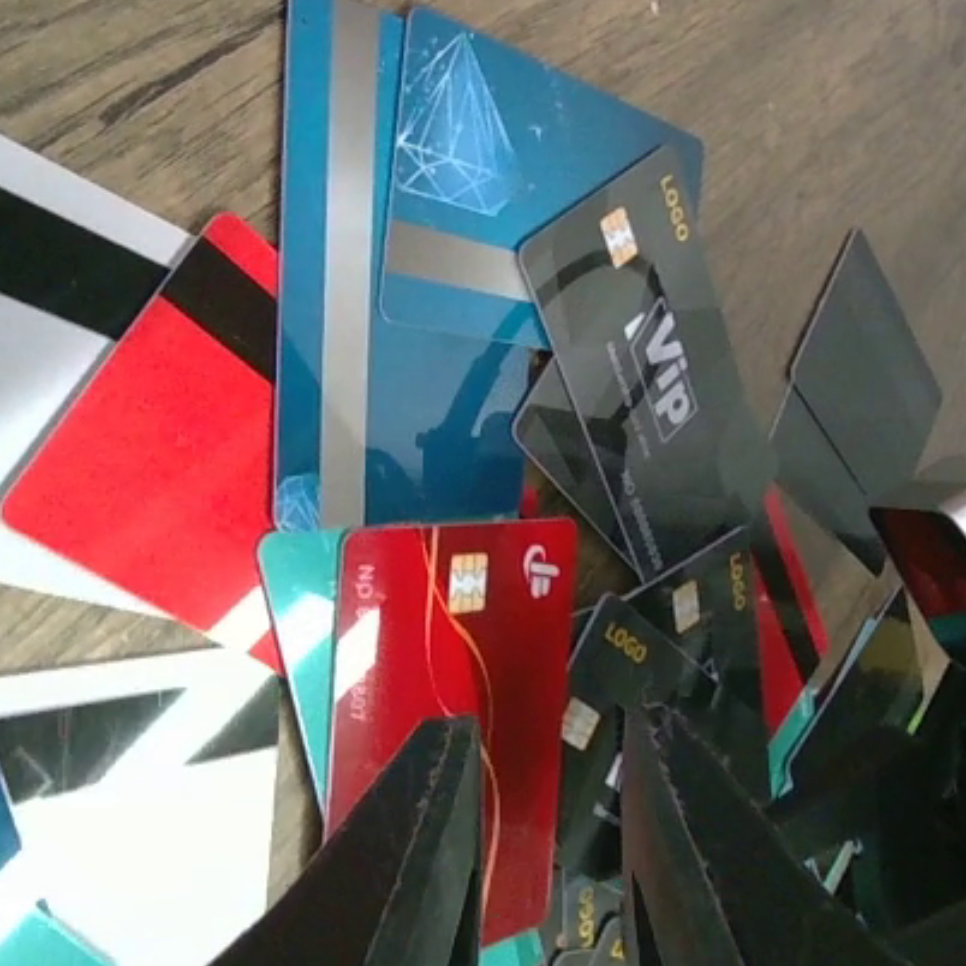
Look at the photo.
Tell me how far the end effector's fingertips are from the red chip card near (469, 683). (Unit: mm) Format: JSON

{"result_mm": 87}

